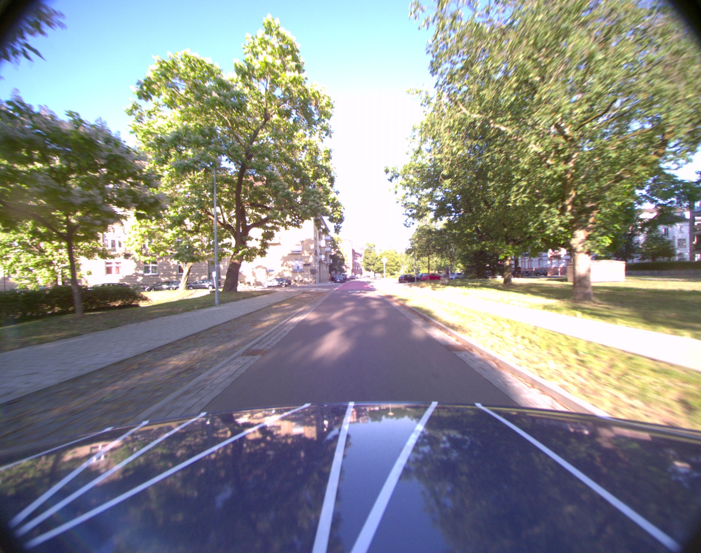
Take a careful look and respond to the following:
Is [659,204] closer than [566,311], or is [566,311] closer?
[566,311]

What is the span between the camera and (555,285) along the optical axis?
1714 centimetres

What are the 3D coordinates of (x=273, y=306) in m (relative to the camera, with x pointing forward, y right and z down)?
(13.25, -4.23, 1.49)

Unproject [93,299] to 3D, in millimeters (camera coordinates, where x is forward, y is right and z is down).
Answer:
(9564, -10057, 800)

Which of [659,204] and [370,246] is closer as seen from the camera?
[659,204]

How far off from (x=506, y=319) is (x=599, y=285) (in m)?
15.3

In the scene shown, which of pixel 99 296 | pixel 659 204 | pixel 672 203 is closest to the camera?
pixel 99 296

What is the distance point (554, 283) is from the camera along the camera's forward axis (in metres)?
19.9

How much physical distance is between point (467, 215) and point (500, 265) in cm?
2336

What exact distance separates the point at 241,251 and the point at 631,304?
20529mm

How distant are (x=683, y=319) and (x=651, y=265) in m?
50.2

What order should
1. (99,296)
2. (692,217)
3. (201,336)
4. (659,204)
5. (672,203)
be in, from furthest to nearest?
(692,217) > (659,204) > (672,203) > (99,296) > (201,336)

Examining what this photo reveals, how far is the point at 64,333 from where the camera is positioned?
6681 millimetres

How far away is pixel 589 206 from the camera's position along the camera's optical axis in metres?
8.23

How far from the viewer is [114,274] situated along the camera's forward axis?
123ft

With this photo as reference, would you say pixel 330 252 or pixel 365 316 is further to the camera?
pixel 330 252

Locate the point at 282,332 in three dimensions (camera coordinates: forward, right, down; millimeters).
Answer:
(7610, -2147, 1654)

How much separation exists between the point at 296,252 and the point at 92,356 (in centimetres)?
3937

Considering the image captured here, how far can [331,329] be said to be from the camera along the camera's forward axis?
7607 mm

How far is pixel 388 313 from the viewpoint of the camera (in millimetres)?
10333

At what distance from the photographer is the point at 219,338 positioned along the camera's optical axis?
22.6ft

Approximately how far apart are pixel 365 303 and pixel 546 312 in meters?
7.91

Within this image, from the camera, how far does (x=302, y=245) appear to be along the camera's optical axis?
43804 millimetres
